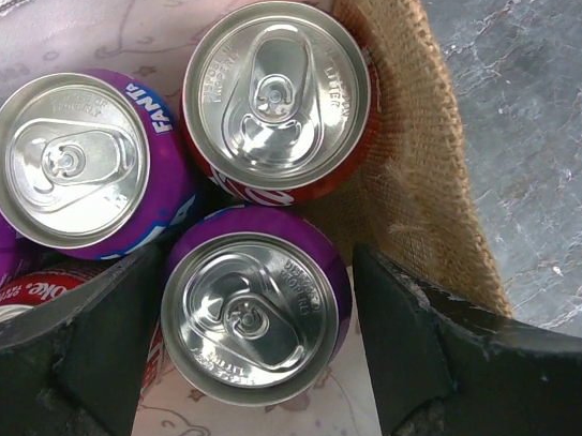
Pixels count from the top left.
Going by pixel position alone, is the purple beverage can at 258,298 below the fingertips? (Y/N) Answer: Y
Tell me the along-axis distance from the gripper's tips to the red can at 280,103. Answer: 16 mm
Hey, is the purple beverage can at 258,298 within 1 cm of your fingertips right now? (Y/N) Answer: N
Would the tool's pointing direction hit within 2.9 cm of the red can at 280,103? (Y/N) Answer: N
